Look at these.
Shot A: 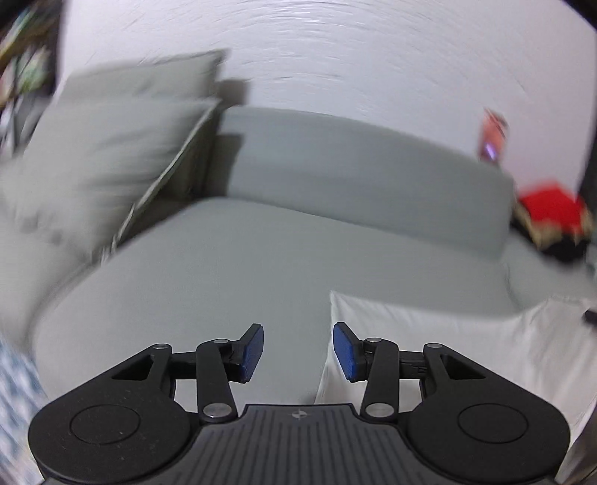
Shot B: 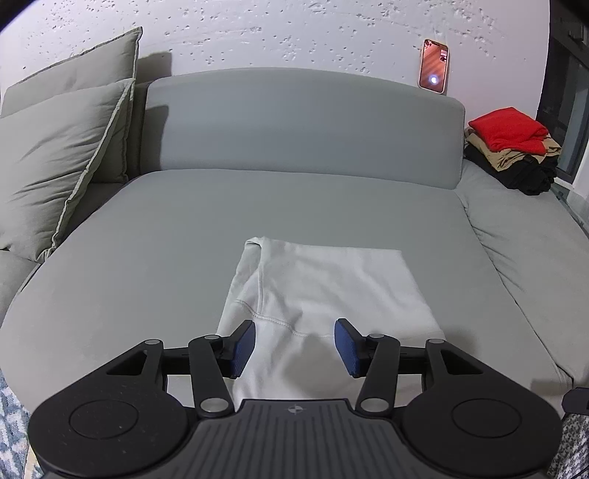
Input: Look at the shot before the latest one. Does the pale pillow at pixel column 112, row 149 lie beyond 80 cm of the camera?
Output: no
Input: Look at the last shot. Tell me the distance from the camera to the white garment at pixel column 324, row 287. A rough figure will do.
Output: Its depth is about 32 cm.
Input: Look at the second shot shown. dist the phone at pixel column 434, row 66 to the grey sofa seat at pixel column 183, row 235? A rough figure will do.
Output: Estimated: 74 cm.
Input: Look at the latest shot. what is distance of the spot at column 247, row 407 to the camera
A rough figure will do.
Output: The depth is 6 cm.
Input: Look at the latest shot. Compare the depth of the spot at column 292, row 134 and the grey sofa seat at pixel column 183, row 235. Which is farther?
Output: The spot at column 292, row 134 is further away.
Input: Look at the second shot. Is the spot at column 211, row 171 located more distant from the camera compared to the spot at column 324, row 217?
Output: yes
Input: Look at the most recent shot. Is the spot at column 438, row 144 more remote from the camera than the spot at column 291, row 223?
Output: yes
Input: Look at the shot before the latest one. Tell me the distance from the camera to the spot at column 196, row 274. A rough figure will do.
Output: Its depth is about 42 cm.
